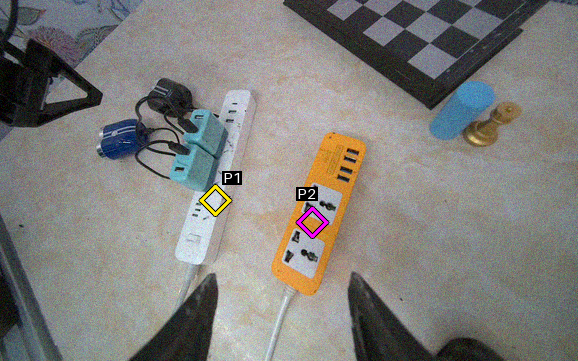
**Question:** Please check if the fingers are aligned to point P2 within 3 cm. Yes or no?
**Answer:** No.

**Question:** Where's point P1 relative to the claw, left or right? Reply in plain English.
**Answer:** Compared with the jaws, point P1 is off to the left.

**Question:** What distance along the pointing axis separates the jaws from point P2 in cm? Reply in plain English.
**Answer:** The approach-axis offset between the TCP and point P2 is 10.2 cm.

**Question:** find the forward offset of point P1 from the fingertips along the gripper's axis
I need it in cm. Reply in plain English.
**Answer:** Projected onto the approach axis, the distance from the fingertips to point P1 comes to 14.1 cm.

